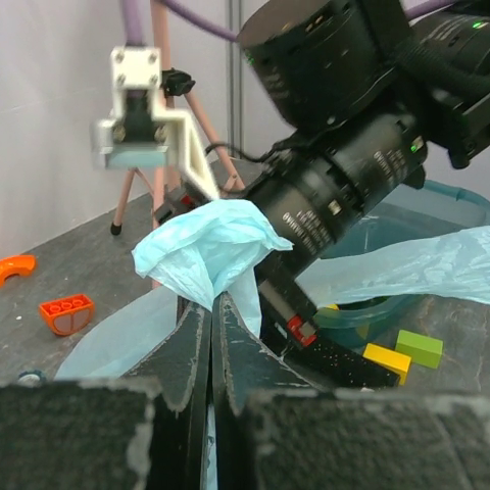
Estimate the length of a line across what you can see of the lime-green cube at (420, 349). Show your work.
True span ≈ 5.1 cm
Endpoints: (396, 343), (441, 355)
Span in pixels = √((441 − 396)² + (355 − 343)²) = 47 px
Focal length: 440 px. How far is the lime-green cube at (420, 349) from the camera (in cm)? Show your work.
Depth = focal length × true span / span in pixels = 440 × 5.1 / 47 = 47.7 cm
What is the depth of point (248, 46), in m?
0.201
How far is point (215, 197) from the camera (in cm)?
21.8
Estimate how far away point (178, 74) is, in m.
0.555
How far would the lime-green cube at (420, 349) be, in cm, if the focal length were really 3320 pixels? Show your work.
Depth = focal length × true span / span in pixels = 3320 × 5.1 / 47 = 360.3 cm
